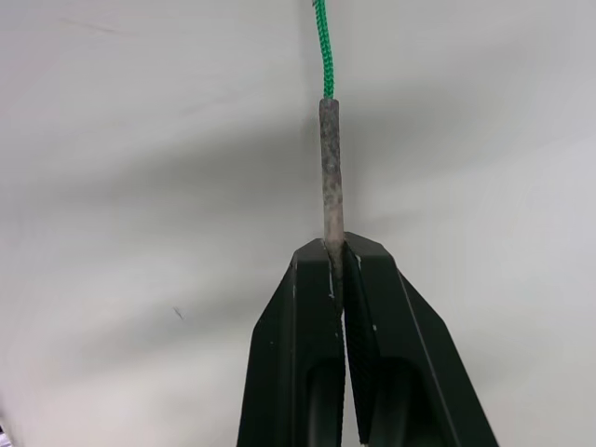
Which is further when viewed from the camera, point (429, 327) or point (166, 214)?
point (166, 214)

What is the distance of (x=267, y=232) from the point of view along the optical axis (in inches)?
4.03

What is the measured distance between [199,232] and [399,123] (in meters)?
0.065

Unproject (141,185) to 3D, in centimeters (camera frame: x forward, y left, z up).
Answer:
(9.7, 4.2, 0.9)

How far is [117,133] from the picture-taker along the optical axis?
0.313 ft

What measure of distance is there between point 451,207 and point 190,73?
0.283ft

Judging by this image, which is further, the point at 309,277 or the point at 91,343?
the point at 91,343

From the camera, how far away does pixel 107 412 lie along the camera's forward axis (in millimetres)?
100

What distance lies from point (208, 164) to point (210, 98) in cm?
1.8

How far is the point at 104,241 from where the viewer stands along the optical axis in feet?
0.320

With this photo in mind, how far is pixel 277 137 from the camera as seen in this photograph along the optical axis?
0.102m

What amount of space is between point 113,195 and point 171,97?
3.0 centimetres

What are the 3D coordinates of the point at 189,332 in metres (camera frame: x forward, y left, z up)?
(0.098, 0.030, -0.031)

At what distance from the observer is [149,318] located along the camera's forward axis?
99 millimetres

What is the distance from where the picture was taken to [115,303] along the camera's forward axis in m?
0.099

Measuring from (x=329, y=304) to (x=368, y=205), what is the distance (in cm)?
4.7

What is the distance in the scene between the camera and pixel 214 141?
0.100m

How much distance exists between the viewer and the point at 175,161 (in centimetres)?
9.8

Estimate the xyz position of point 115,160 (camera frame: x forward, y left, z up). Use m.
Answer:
(0.096, 0.049, 0.016)

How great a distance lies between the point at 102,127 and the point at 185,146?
0.071ft
